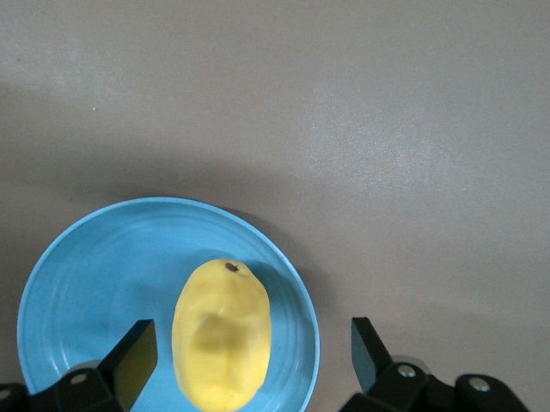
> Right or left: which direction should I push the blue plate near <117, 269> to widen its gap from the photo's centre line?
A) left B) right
A) left
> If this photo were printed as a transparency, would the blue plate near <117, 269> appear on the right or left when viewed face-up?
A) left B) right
A) left
